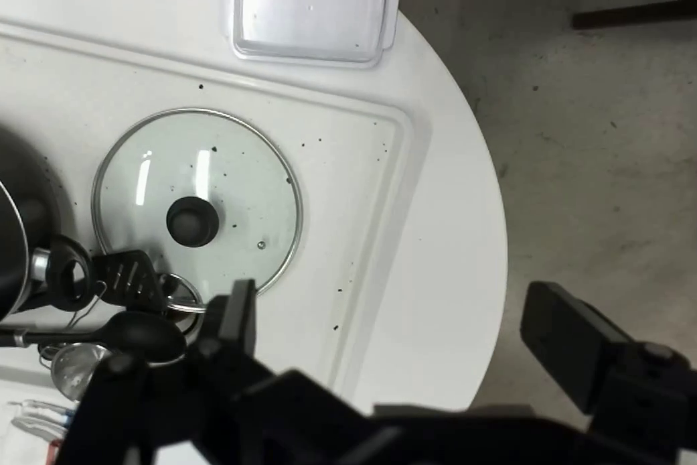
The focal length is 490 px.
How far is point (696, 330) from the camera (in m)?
1.459
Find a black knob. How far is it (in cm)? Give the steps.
Pixel: (191, 215)
Edge pixels: (167, 221), (219, 221)
Size in the image = 219 - 167 = 52 px
True size ≈ 5.7 cm
Distance from the camera = focal length · true size / size in the image = 490 · 5.7 / 52 = 53.7 cm
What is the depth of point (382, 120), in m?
0.543
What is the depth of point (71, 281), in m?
0.508
